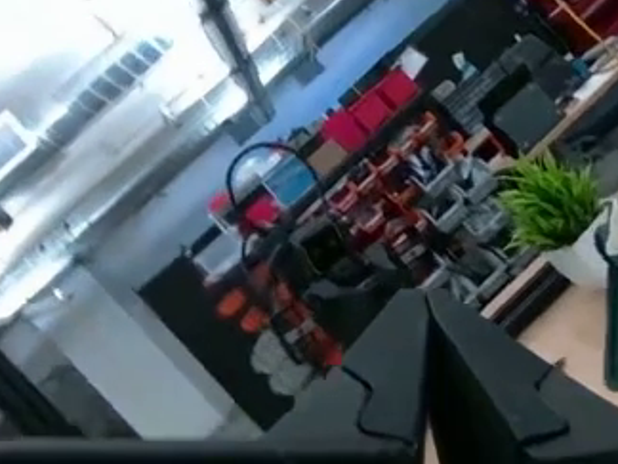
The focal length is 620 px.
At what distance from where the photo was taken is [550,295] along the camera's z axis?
736 mm

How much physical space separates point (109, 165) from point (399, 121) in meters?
2.342

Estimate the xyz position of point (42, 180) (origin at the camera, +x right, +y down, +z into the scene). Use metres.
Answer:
(-1.776, -0.349, 4.264)

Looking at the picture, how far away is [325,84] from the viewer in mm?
4634

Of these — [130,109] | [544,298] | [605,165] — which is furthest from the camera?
[130,109]

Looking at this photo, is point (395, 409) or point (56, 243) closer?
point (395, 409)

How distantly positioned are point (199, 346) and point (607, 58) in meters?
3.246

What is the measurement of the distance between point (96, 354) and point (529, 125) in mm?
3575

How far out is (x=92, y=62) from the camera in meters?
3.906

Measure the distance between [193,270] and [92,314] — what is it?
2.712ft

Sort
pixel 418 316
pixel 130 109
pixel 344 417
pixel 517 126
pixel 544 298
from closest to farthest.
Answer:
pixel 344 417 < pixel 418 316 < pixel 544 298 < pixel 517 126 < pixel 130 109

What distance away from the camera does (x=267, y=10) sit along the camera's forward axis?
4225 mm

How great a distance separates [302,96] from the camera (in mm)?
4603

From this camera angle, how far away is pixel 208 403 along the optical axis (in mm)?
4563

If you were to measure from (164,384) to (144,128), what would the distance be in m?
1.836

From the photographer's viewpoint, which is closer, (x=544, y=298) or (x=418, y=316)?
(x=418, y=316)

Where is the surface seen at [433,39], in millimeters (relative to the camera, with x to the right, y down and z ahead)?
(935, -1435, 4463)

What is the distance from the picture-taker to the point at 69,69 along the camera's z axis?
3.968 m

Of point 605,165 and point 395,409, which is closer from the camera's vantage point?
point 395,409

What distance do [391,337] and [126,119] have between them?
14.605 ft

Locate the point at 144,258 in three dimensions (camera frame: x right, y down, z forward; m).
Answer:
(-1.193, 0.192, 4.616)

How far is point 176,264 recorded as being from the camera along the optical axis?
449.2 cm

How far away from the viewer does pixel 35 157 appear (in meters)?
4.095
